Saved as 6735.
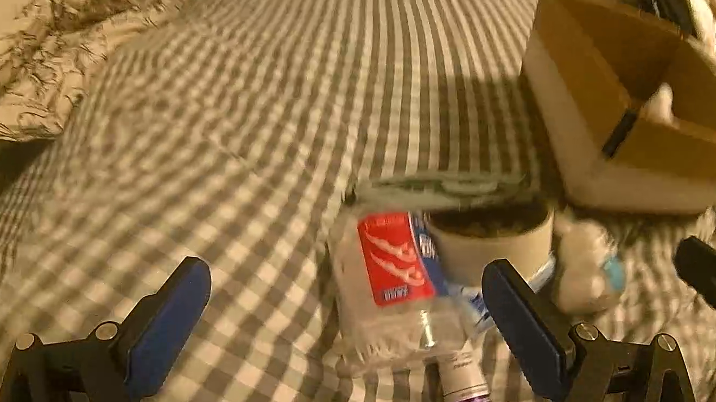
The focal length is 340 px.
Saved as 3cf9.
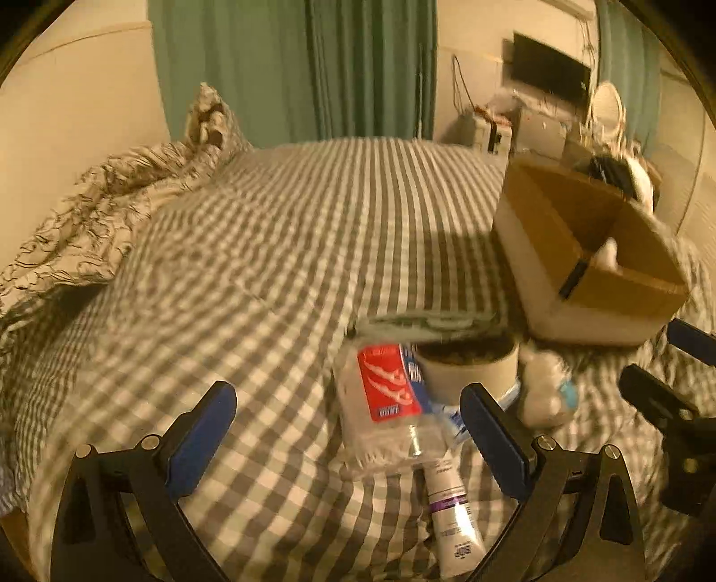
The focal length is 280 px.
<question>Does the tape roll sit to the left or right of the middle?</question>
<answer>right</answer>
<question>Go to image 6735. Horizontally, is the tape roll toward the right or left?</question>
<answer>right</answer>
